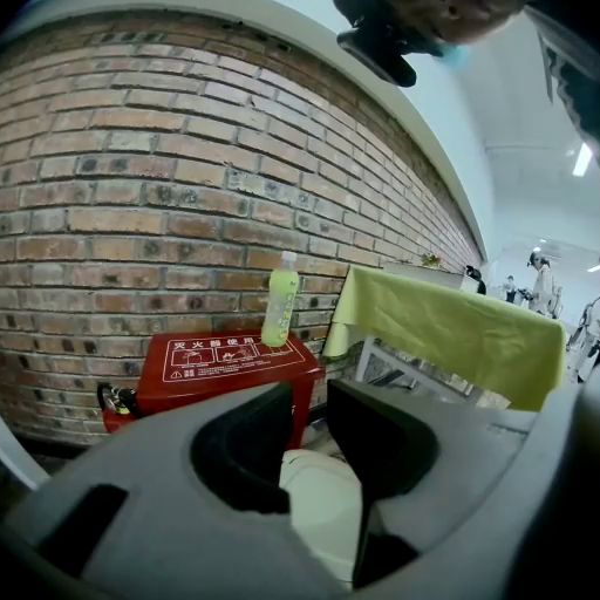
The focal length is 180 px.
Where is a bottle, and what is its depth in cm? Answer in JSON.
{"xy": [284, 280], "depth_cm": 36.3}
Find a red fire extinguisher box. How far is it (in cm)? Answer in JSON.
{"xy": [188, 367], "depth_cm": 27.9}
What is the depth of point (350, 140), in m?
0.474
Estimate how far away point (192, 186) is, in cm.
31.2
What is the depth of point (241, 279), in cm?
42.8
